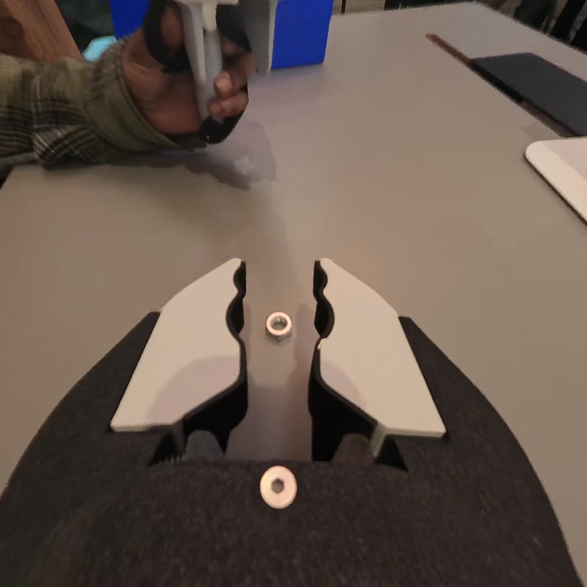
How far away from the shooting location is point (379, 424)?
65 millimetres

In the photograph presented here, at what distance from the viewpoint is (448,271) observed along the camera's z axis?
0.726ft

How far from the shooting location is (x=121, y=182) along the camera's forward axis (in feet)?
0.93

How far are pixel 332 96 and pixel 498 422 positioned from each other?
1.389 feet

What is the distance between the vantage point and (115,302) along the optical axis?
20.7 centimetres

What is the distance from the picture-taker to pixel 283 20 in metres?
0.38

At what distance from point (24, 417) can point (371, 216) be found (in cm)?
27.6

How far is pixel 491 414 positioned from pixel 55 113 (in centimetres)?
38.9

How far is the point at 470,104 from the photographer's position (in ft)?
1.17

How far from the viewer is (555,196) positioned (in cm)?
26.5

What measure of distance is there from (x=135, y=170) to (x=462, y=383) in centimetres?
33.7

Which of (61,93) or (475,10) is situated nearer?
(61,93)

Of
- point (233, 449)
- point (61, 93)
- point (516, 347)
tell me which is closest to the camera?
point (233, 449)

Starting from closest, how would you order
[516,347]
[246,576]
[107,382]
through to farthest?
[246,576] → [107,382] → [516,347]

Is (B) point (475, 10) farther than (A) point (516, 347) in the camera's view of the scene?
Yes

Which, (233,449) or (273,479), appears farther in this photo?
(233,449)

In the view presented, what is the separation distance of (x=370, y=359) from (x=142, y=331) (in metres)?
0.07

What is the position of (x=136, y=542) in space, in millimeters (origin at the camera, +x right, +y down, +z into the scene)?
(-23, 36, 43)

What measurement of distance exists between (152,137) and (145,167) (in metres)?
0.04

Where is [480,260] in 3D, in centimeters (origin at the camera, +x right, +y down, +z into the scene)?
(14.0, -2.6, 22.7)

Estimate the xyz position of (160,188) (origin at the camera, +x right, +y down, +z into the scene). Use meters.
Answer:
(-0.130, -0.103, 0.278)

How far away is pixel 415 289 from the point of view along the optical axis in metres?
0.21

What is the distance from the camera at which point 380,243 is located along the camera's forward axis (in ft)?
0.78
